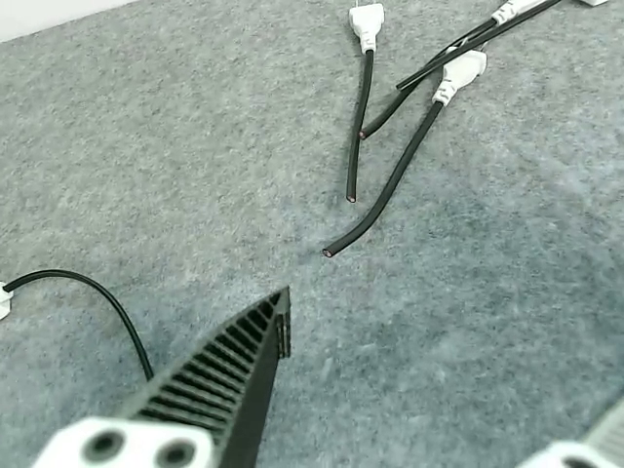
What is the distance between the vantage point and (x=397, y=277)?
0.690 feet

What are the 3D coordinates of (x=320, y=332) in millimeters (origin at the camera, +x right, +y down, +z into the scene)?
(4, 46, 206)

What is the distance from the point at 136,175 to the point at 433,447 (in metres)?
0.231

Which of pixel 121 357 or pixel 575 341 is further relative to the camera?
pixel 121 357

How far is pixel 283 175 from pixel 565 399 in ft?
0.573

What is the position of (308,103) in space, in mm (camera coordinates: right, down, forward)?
(-2, -84, 283)

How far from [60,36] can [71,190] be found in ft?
0.633

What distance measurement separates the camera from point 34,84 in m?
0.367

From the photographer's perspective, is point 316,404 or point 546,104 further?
point 546,104

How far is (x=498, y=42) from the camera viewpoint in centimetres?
27.2

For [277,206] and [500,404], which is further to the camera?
[277,206]

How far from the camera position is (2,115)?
0.356 m

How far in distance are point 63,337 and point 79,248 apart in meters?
0.056

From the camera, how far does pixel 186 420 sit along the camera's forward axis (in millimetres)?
82

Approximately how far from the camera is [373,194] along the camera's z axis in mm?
237

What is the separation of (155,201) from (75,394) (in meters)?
0.114

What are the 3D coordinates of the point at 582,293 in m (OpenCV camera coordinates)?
(0.115, 0.025, 0.188)

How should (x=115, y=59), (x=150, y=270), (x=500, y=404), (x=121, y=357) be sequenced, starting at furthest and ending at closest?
(x=115, y=59) > (x=150, y=270) > (x=121, y=357) > (x=500, y=404)

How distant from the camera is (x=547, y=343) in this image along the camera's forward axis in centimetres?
18.2

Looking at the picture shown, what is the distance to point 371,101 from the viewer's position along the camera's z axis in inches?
10.70

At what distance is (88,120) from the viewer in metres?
0.326

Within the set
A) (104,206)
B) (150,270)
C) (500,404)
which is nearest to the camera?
(500,404)

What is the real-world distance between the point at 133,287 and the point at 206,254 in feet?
0.144
